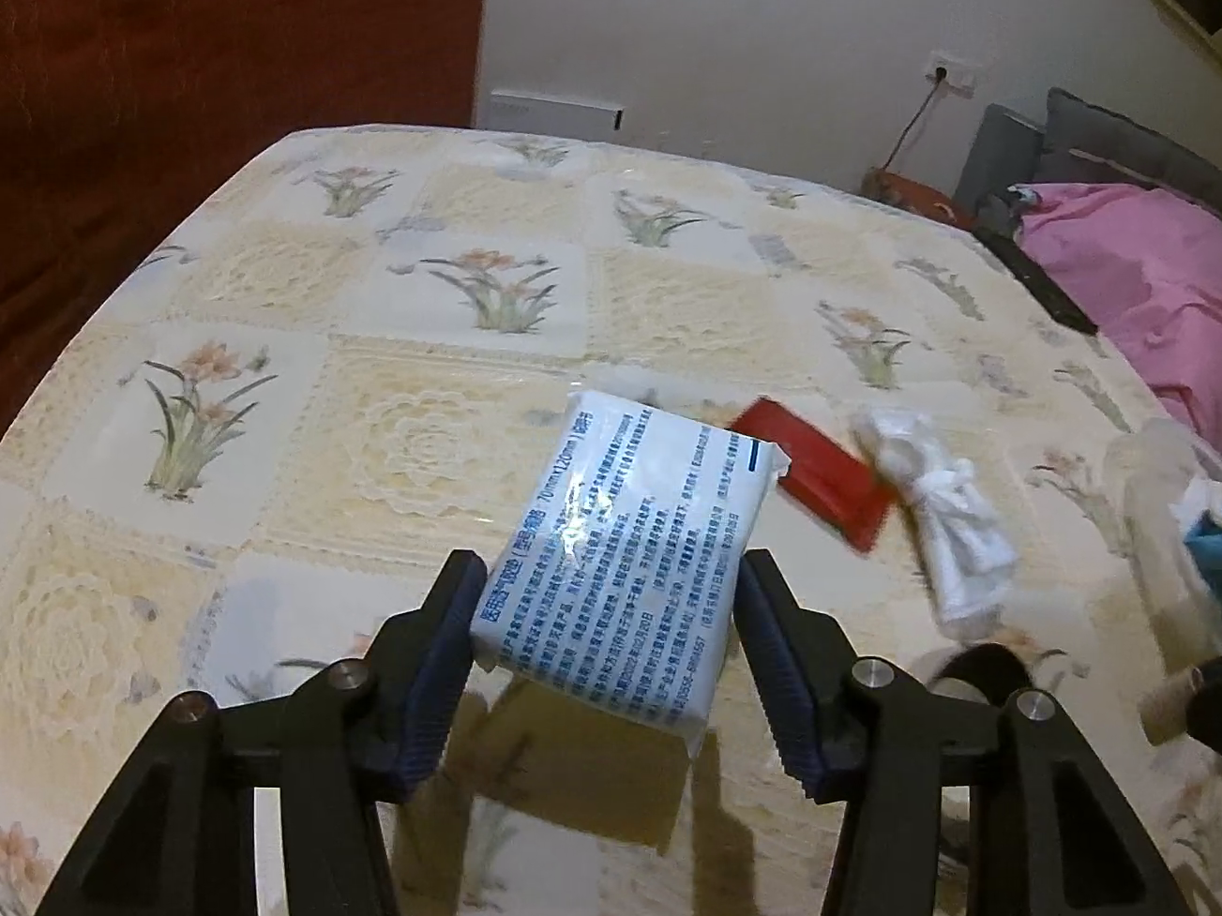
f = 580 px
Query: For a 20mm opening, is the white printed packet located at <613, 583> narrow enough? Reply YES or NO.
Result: NO
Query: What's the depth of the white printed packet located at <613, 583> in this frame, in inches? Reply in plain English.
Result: From the viewpoint of this photo, the white printed packet located at <613, 583> is 4.4in away.
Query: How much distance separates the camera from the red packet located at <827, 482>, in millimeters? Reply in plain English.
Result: The camera sees the red packet located at <827, 482> at a depth of 205mm.
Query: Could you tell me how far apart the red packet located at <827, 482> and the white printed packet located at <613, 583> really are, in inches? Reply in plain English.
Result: The direct distance between the red packet located at <827, 482> and the white printed packet located at <613, 583> works out to 4.8in.
